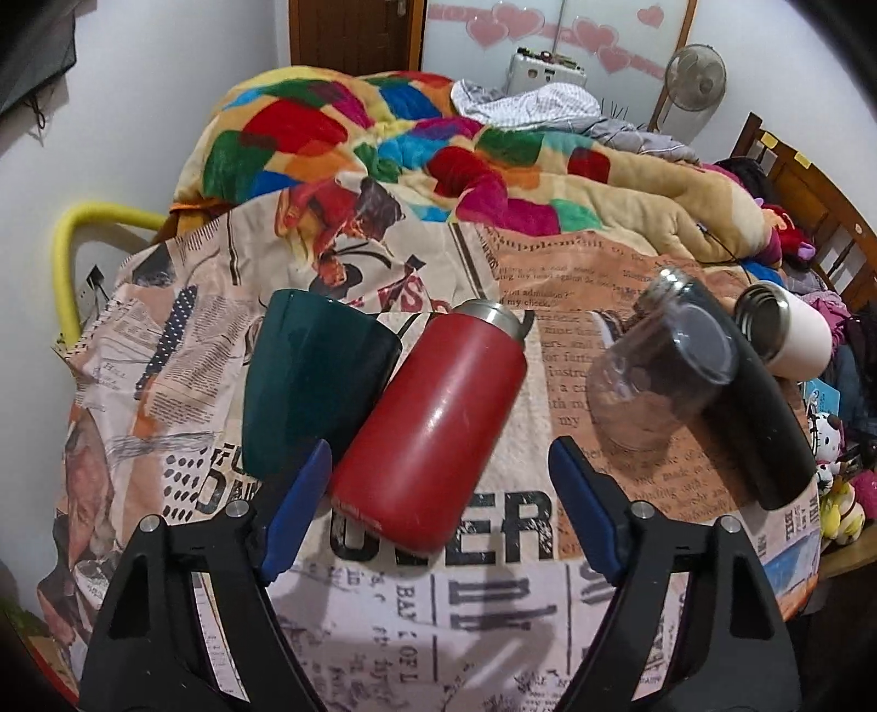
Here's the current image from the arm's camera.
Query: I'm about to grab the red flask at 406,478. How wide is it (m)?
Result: 0.056m.
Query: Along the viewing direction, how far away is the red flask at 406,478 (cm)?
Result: 12.5cm.
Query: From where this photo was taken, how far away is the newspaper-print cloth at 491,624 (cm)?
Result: 13.4cm.
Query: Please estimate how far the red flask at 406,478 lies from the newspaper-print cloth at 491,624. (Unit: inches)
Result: 4.1in.
